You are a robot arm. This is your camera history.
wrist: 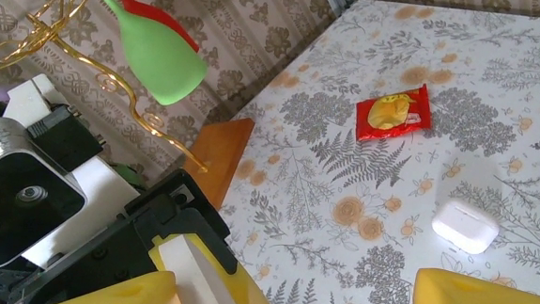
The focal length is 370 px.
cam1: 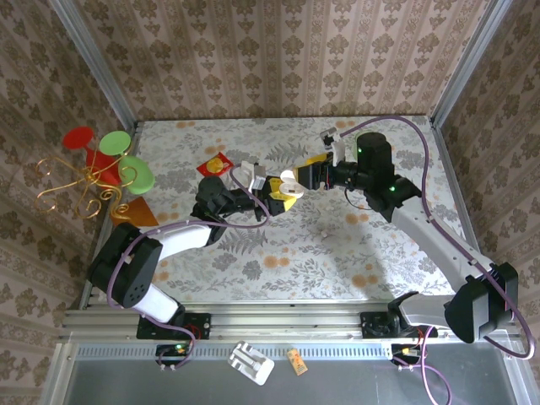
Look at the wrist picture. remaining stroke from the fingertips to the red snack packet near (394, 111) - 16.0 inches
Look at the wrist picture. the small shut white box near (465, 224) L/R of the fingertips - right
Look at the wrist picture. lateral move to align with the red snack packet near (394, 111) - 5.5 inches right
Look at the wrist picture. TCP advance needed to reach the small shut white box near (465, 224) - 8.7 inches
